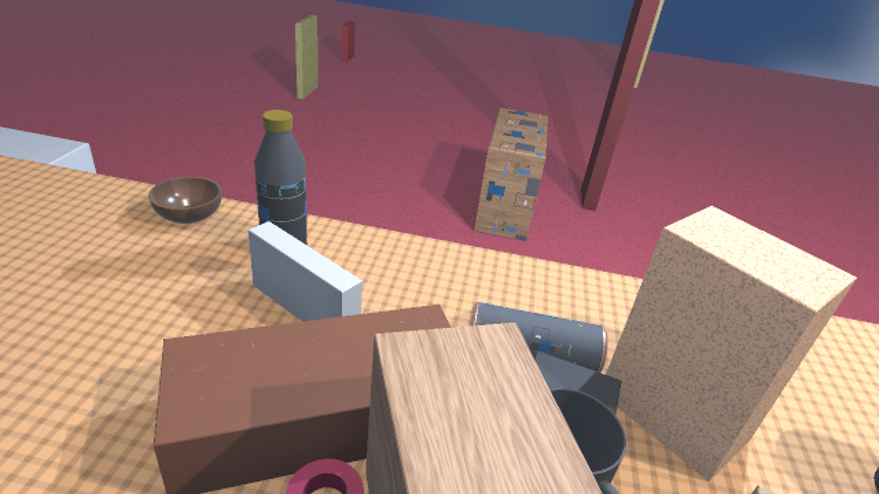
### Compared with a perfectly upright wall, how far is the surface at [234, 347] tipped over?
90 deg.

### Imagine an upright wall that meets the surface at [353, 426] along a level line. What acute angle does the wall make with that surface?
0 deg.

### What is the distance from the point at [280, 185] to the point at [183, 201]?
21.3 cm.

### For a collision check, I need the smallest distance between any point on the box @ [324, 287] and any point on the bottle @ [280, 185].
2.8 cm.

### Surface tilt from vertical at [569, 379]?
90 deg.

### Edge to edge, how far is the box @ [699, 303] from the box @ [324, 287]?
24.5 cm.

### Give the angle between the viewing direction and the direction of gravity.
56 deg.

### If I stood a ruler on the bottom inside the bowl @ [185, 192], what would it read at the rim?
3.2 cm.

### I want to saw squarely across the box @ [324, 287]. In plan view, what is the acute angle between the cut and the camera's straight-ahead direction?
39 deg.

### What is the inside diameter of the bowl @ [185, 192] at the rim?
7.9 cm.

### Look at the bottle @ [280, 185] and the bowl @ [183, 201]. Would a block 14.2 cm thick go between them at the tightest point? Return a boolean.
False

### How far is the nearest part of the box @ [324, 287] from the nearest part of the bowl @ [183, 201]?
13.3 cm.

